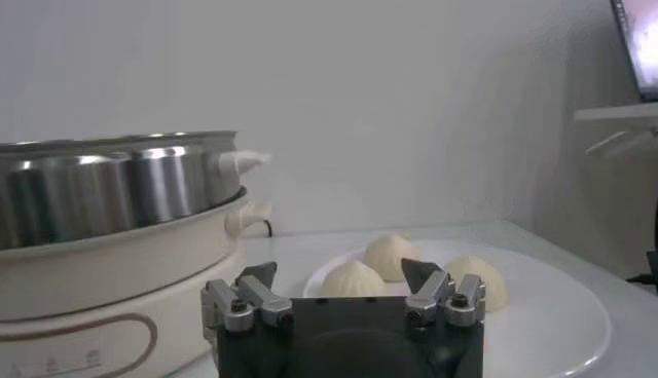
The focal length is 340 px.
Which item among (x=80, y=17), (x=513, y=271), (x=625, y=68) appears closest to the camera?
(x=513, y=271)

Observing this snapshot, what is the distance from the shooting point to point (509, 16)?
65.0cm

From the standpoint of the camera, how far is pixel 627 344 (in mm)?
318

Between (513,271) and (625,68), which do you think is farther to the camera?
(625,68)

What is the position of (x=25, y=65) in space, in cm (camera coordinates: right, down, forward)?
(-54.1, -23.0, 59.4)

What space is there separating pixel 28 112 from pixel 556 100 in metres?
1.01

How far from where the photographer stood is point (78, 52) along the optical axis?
600 millimetres

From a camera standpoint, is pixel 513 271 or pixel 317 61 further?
pixel 317 61

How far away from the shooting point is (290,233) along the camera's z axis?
27.19 inches

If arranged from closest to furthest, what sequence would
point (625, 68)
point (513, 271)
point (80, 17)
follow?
point (513, 271) → point (80, 17) → point (625, 68)

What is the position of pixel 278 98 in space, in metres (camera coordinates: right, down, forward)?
(-0.102, -0.187, 0.651)

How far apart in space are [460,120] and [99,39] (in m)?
0.69

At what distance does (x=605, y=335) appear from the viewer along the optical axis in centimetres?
29.2

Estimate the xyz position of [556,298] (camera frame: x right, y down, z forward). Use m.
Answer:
(0.239, 0.109, 0.356)

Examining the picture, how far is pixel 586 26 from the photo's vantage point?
66.0cm

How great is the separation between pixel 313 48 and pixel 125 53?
34.0 cm

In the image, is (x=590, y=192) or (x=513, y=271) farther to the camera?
(x=590, y=192)

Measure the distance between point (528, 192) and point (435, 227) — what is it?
21.2 cm

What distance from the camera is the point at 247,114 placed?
2.137 ft

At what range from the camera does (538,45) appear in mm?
661

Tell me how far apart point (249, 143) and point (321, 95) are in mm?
167

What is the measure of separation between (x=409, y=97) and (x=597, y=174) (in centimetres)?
44.1

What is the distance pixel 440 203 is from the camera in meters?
0.70
